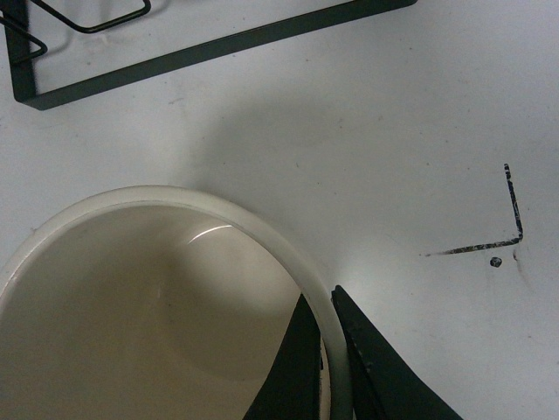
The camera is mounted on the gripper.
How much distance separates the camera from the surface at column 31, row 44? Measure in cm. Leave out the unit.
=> 20.3
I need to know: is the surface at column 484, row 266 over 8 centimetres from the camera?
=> yes
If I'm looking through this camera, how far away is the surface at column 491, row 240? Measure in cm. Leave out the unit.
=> 15.8
